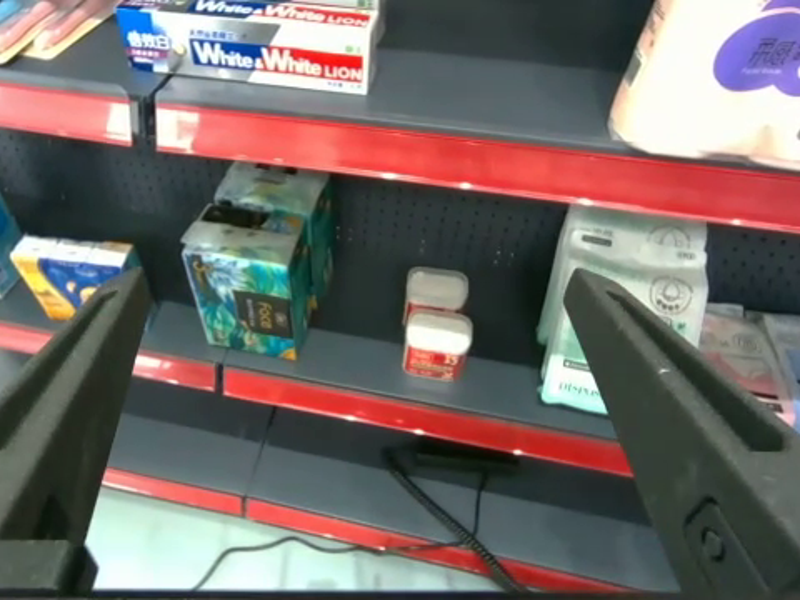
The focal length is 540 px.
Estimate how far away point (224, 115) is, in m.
0.45
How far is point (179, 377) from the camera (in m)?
0.74
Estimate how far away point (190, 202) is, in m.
0.88
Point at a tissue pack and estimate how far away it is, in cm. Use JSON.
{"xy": [244, 244], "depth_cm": 62.2}
